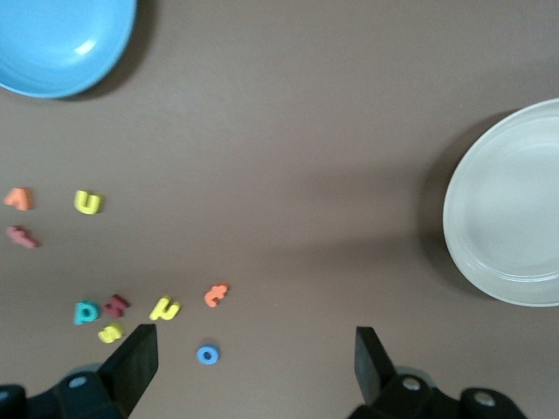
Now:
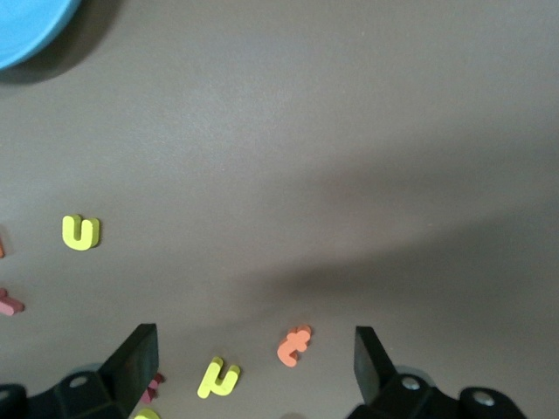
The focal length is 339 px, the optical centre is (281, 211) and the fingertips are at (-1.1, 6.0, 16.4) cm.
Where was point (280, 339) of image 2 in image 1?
[207, 289]
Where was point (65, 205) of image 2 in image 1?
[81, 183]
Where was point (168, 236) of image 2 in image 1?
[148, 214]
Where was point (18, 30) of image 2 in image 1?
[79, 72]
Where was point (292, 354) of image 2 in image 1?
[213, 299]
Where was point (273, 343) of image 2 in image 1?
[203, 291]
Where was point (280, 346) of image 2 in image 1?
[207, 293]
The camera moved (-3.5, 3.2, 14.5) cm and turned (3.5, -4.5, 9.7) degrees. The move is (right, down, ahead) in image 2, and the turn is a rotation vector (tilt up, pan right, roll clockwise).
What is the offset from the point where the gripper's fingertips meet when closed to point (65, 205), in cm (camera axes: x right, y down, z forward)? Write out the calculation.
Match in image 1: (81, 183)
Lens distortion: small
With the camera's turn undone = (81, 183) rotated by (-3.5, 4.5, -9.7) degrees = (115, 235)
Parallax in x = 115 - 65 = 50 px
Pixels from centre = 115 - 281 = -166 px
Depth = (focal length × move right - pixels from centre × move ahead) / parallax = (339 × (-3.5) - (-166) × 14.5) / 50 = (-1186.5 - (-2407)) / 50 = 1220.5 / 50 = 24.4 cm
Right of the camera ≈ -15.8 cm
Down from the camera ≈ -0.4 cm
From the fingertips = (right, down, depth) - fingertips = (-15.8, -0.4, 24.4) - (-1.1, 6.0, 16.4) = (-14.7, -6.4, 8.0) cm
Between the fingers? no
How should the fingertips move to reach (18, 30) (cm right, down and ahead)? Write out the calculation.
Match in image 1: (79, 72)
Lens distortion: small
With the camera's turn undone = (79, 72) rotated by (-3.5, 4.5, -9.7) degrees = (100, 132)
Parallax in y = 132 - 30 = 102 px
Pixels from centre = 132 - 211 = -79 px
Depth = (focal length × move down - pixels from centre × move ahead) / parallax = (339 × 3.2 - (-79) × 14.5) / 102 = (1084.8 - (-1145.5)) / 102 = 2230.3 / 102 = 21.9 cm
Right of the camera ≈ -17.1 cm
Down from the camera ≈ -11.8 cm
From the fingertips = (right, down, depth) - fingertips = (-17.1, -11.8, 21.9) - (-1.1, 6.0, 16.4) = (-16.0, -17.8, 5.5) cm
Between the fingers? no
